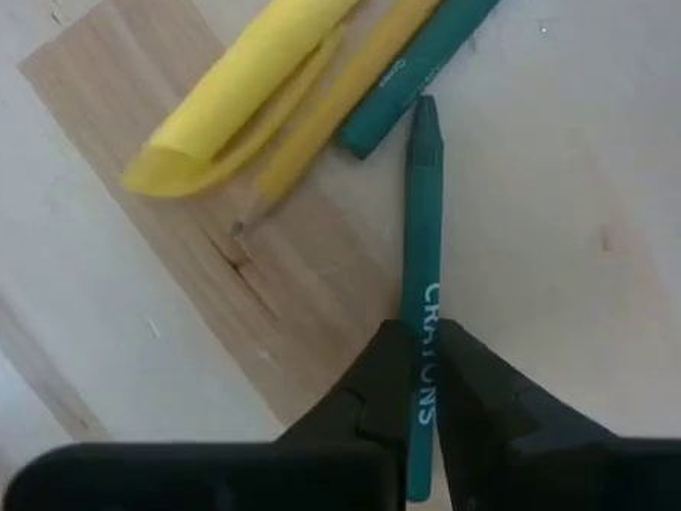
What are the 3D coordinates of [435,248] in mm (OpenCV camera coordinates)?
(18, -1, 94)

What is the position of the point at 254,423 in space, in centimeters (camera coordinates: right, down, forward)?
(-1.8, 3.6, 10.6)

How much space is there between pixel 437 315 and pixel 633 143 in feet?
0.168

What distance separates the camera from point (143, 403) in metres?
0.106

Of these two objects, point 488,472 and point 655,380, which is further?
point 655,380

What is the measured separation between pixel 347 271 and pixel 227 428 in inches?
1.68

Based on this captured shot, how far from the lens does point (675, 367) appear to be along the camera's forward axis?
4.00 inches

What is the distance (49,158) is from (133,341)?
3.9cm

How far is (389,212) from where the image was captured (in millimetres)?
97

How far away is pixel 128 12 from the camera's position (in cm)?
9.2

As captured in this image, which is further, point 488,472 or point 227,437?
point 227,437

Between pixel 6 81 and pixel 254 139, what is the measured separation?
4.7 cm

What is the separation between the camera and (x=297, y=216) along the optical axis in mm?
98

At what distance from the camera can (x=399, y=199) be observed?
3.81 inches

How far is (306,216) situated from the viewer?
0.098 meters

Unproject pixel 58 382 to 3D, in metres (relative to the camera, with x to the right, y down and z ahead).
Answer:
(-0.058, 0.026, 0.105)

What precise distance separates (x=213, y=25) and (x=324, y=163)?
0.032 m

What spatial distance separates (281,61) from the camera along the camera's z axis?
0.289 ft

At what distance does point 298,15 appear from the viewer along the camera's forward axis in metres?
0.086

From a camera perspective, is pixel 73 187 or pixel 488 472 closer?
pixel 488 472

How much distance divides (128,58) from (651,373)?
12.3cm
